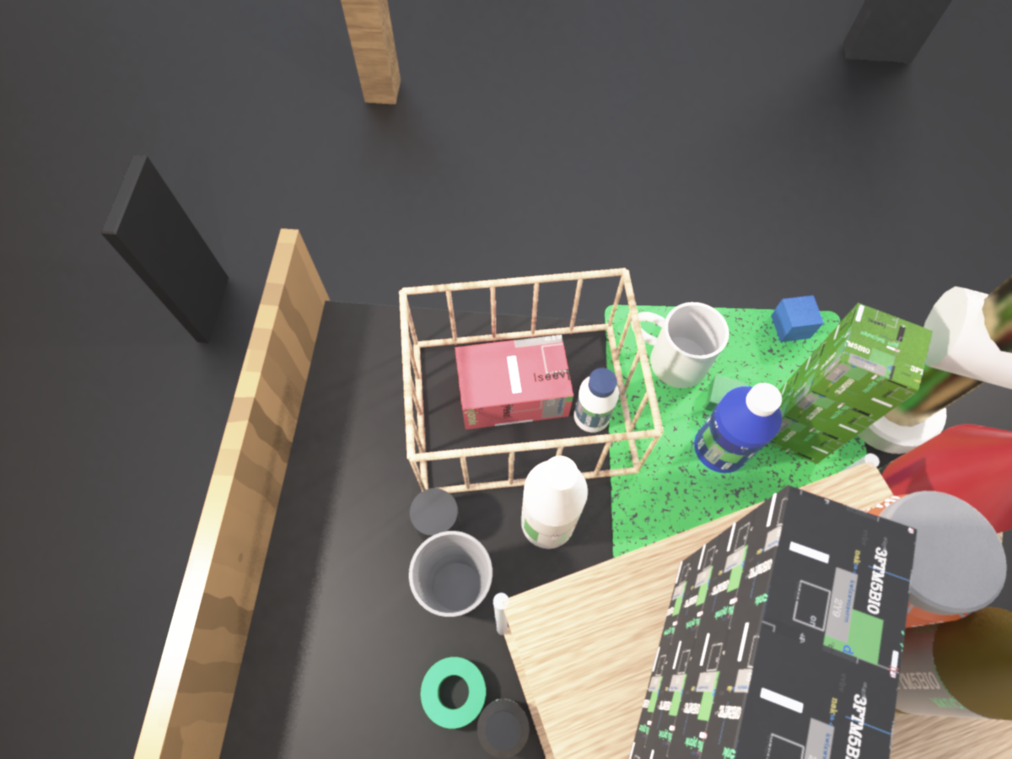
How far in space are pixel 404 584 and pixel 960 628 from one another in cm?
51.9

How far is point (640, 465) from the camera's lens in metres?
0.76

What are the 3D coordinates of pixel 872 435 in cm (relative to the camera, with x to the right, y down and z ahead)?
(42.3, 6.5, 77.8)

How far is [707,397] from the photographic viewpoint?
816mm

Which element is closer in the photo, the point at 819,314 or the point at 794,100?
the point at 819,314

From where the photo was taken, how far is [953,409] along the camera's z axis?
2.688 feet

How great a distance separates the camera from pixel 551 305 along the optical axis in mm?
1958

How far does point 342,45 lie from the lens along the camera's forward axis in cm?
240.5

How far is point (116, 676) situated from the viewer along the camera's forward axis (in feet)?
5.07

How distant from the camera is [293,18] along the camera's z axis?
2.46 metres

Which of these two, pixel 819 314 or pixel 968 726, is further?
pixel 819 314

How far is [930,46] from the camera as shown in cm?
240.8

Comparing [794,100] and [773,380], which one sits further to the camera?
[794,100]

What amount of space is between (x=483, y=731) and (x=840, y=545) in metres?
0.41

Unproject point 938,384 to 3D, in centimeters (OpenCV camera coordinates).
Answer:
(43.8, 0.5, 68.4)

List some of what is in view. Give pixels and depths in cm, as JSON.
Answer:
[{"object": "box", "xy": [850, 382], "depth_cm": 62.7}, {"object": "bottle", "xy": [739, 427], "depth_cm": 68.5}]

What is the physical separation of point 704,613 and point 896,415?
514 mm

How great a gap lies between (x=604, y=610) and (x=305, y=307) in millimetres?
518
